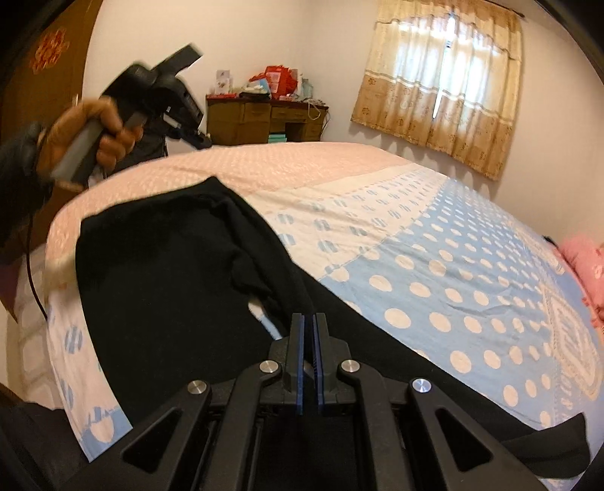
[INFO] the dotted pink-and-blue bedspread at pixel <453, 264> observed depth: 33 cm
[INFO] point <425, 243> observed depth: 37 cm
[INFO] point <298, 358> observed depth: 9 cm
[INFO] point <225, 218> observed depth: 29 cm
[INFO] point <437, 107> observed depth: 144 cm
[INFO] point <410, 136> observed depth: 171 cm
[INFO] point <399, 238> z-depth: 36 cm
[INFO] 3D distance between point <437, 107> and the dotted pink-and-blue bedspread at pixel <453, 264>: 195 cm
